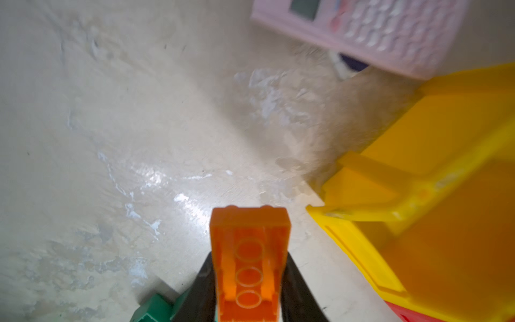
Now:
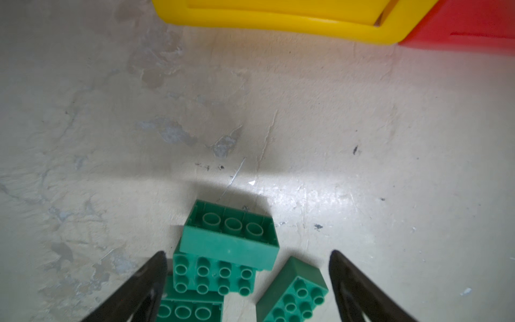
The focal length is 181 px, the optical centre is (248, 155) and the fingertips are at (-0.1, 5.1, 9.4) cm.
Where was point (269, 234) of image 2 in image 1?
out of view
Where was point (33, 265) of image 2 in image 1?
[70, 223]
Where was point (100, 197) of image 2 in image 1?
[171, 224]
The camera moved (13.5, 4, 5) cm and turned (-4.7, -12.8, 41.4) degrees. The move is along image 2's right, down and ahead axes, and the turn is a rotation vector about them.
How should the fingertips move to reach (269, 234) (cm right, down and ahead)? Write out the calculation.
Match in image 1: out of view, so can't triangulate
Estimated depth ≈ 13.5 cm
Right of the camera ≈ 1.6 cm
Down from the camera ≈ 5.5 cm
Offset = (right, down, depth) − fingertips = (1.6, 5.5, 13.5) − (-0.1, 5.1, 9.4) = (1.7, 0.4, 4.1) cm
Between the fingers? no
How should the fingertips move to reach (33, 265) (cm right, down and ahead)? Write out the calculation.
Match in image 1: (70, 223)
Lens distortion: small
Without the rotation = (70, 223) rotated by (4.7, 12.8, -41.4) degrees = (204, 271)
Parallax in x = 204 − 33 = 171 px
Pixels from centre = 204 − 248 = -44 px
Depth = (focal length × move right − pixels from centre × move ahead) / parallax = (181 × 13.5 − (-44) × 5) / 171 = (2443.5 − (-220)) / 171 = 2663.5 / 171 = 15.6 cm
Right of the camera ≈ -18.6 cm
Down from the camera ≈ 9.0 cm
Offset = (right, down, depth) − fingertips = (-18.6, 9.0, 15.6) − (-0.1, 5.1, 9.4) = (-18.5, 3.9, 6.2) cm
Between the fingers? no
